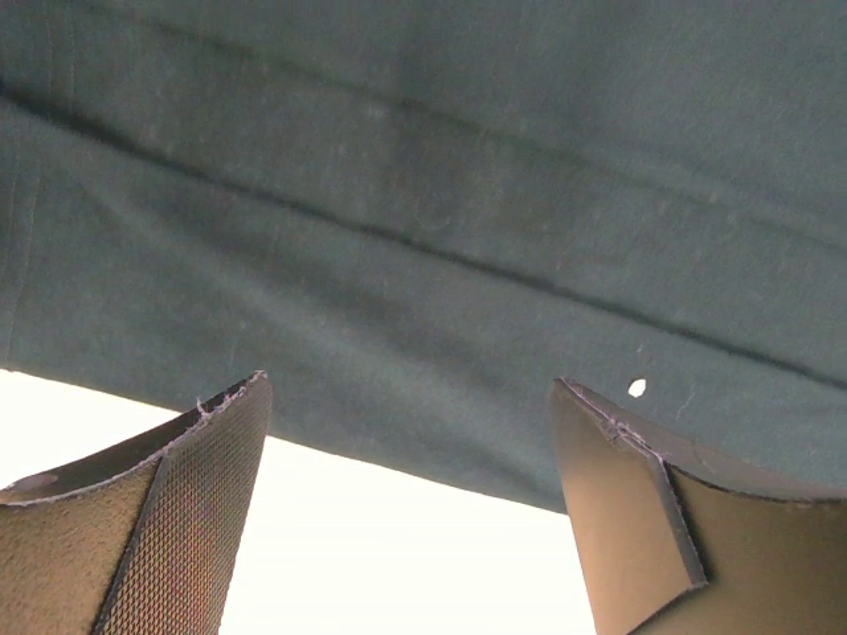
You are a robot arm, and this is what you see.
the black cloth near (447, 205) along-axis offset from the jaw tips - 2.8 inches
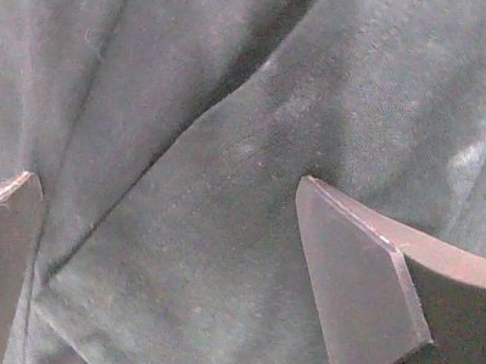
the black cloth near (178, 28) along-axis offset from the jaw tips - 1.1 inches
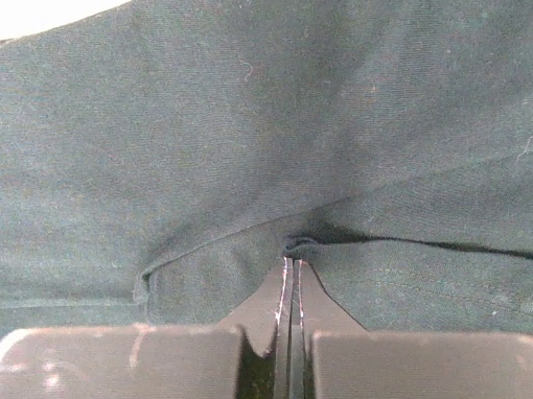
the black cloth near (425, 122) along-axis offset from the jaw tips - 1.4 inches
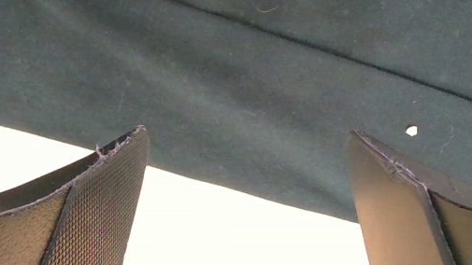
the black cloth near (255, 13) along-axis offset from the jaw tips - 2.7 inches
